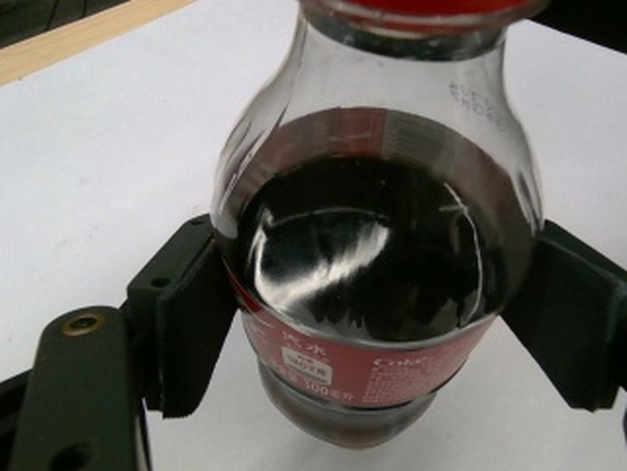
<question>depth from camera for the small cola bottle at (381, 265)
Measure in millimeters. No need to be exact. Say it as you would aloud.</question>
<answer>seventy-two millimetres</answer>
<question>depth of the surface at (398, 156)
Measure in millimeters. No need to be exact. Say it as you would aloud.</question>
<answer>seventy millimetres</answer>
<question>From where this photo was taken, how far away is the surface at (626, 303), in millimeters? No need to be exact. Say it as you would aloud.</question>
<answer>seventy-three millimetres</answer>
